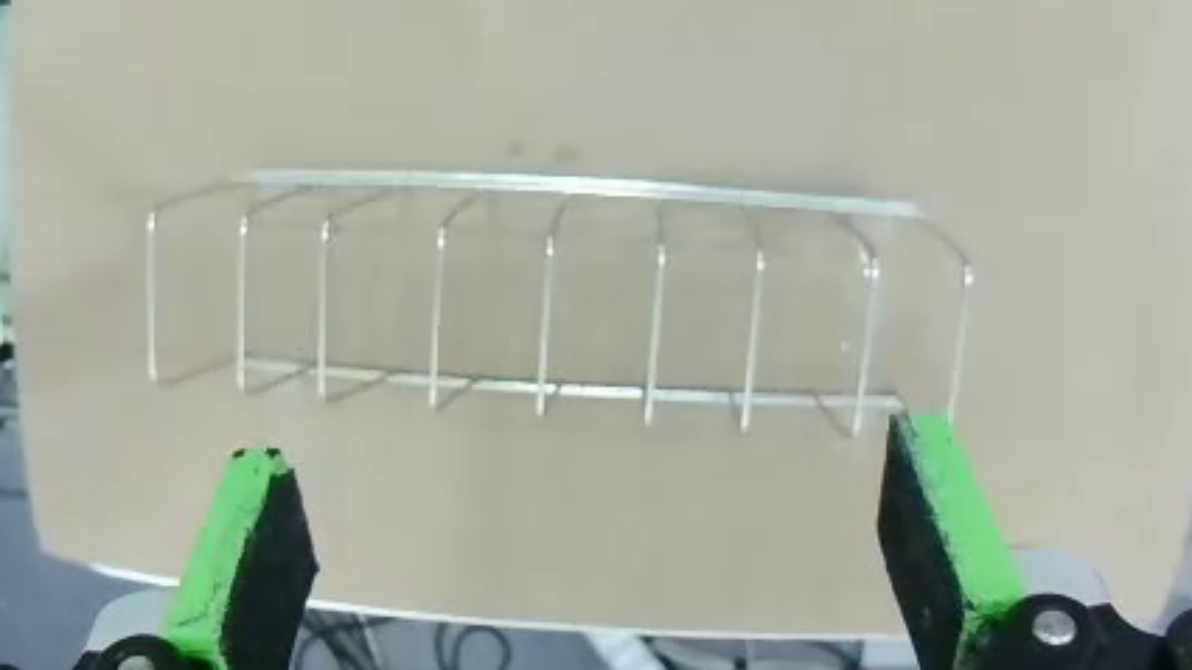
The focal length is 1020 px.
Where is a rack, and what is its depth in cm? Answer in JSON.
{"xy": [438, 284], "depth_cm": 44.7}
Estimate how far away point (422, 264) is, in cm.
44.9
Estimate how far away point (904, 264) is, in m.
0.440
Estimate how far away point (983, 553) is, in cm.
10.3
